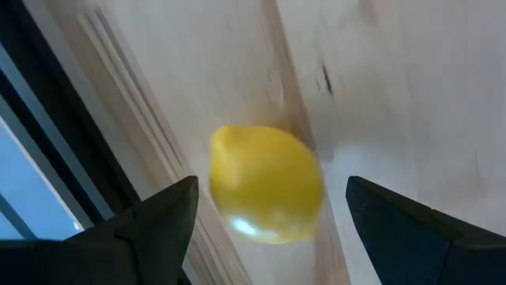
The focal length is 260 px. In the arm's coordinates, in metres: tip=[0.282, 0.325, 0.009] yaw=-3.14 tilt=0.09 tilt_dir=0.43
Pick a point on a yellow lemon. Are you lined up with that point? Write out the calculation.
Yellow lemon: pixel (265, 182)
Where the gripper would land: (278, 189)
Gap right in the image ≈ -0.005 m
Gap up in the image ≈ 0.009 m
Image right, in the arm's axes = (cos(yaw), sin(yaw)) = (cos(-3.14), sin(-3.14)) = (-1.000, -0.002)
Image up, in the arm's axes = (-sin(yaw), cos(yaw)) = (0.002, -1.000)
Move = gap right × image right + gap up × image up = -0.005 × (-1.000, -0.002) + 0.009 × (0.002, -1.000) = (0.005, -0.009) m
Target = tip + move = (0.282, 0.325) + (0.005, -0.009) = (0.287, 0.316) m
Distance to move = √(0.005² + (-0.009)²) = 0.010 m
Lined up (within 0.02 m)? 0.010 < 0.02, so yes
